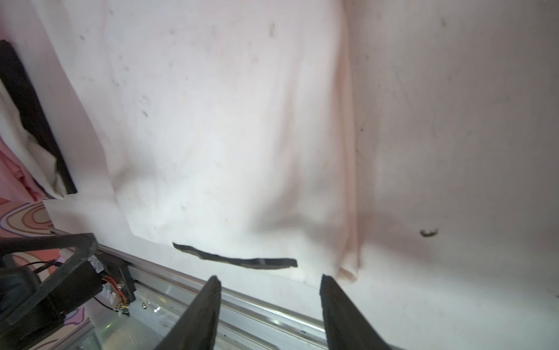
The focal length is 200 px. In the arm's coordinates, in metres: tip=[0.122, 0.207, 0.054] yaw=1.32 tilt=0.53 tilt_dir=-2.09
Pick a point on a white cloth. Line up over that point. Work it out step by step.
White cloth: pixel (212, 86)
Spot straight below the gripper: (291, 247)
Error right in the image ≈ -0.036 m
Error up in the image ≈ 0.085 m
Image right, in the arm's axes = (cos(yaw), sin(yaw)) = (cos(1.32), sin(1.32)) = (0.248, 0.969)
Image up, in the arm's axes = (-sin(yaw), cos(yaw)) = (-0.969, 0.248)
Move = error right · image right + error up · image up = -0.036 · (0.248, 0.969) + 0.085 · (-0.969, 0.248) = (-0.091, -0.014) m
Goal = tip + move = (0.122, 0.207) + (-0.091, -0.014) = (0.031, 0.193) m
Distance to move = √((-0.091)² + (-0.014)²) = 0.092 m
Lined up before the move (within 0.02 m)? 0.092 ≥ 0.02, so no
